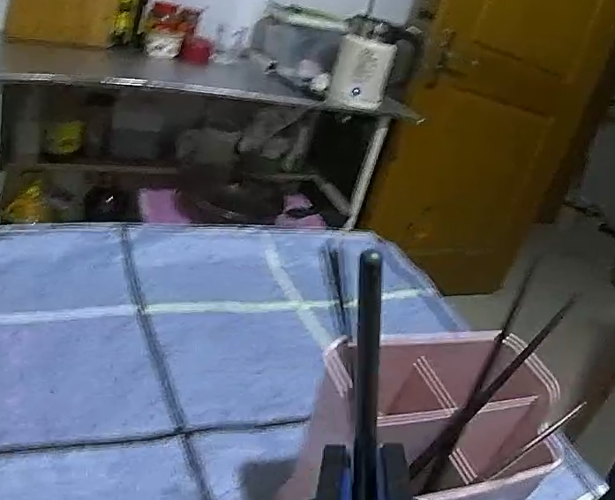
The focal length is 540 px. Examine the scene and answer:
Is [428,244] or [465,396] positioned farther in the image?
[428,244]

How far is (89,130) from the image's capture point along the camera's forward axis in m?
1.440

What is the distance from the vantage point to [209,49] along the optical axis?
4.809ft

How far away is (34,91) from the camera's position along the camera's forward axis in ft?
4.227

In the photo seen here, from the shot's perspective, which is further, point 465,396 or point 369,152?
point 369,152

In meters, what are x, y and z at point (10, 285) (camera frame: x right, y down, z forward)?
(-0.288, 0.026, 0.469)

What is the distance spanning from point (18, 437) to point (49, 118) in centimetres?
124.7

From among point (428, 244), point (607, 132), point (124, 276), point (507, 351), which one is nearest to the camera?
point (507, 351)

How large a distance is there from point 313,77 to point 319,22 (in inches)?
6.28

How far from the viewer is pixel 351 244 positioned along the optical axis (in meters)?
0.704

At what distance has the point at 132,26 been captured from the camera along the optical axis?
4.592 feet

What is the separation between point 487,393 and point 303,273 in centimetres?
34.6

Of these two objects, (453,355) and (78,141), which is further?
(78,141)

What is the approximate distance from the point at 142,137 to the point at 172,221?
0.946ft

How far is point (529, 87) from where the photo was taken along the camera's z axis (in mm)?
1683

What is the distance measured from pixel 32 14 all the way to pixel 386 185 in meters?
1.186

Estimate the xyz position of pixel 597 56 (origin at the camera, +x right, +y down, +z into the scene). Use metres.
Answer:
(1.046, -0.752, 1.725)

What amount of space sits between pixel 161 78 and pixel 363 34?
0.513 meters

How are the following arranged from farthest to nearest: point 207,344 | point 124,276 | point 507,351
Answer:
point 124,276, point 207,344, point 507,351

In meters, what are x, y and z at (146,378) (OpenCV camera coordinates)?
(-0.132, 0.100, 0.418)

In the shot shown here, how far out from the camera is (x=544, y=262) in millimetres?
2728

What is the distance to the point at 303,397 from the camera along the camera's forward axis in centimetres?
44.8

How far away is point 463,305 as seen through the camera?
2086mm
